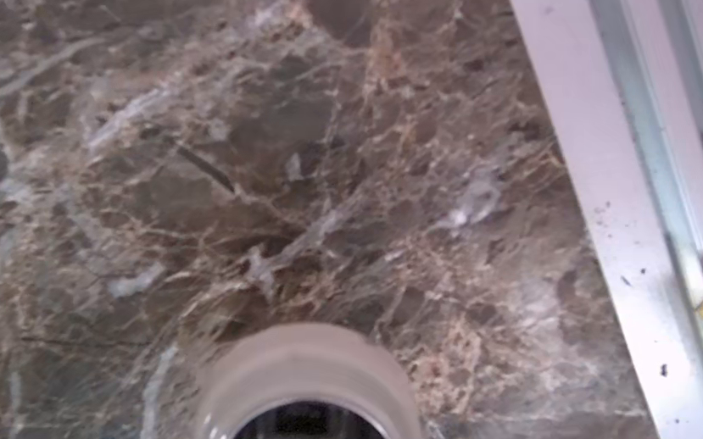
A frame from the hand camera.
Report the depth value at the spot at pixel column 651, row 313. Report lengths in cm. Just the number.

18.5

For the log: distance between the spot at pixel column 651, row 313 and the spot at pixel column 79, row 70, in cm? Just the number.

17.5

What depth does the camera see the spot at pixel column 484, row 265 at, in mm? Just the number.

156

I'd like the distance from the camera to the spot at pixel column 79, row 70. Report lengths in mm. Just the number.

135

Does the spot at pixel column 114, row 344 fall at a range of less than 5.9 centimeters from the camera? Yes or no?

No

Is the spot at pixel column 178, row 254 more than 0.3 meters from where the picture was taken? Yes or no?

No

